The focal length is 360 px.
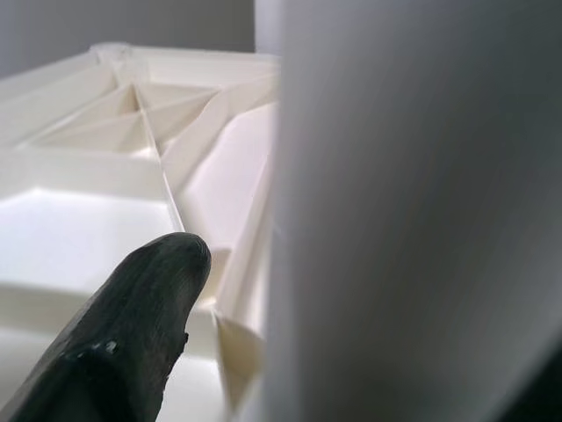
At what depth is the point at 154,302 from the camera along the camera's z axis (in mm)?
69

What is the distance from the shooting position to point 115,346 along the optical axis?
5.8 cm

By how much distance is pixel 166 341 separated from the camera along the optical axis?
0.227 feet

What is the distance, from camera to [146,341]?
63 mm

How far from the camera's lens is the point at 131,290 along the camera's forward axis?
0.067 meters

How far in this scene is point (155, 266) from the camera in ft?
0.246

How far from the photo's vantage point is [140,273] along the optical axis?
0.072m

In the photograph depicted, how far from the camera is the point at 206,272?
9.4 cm
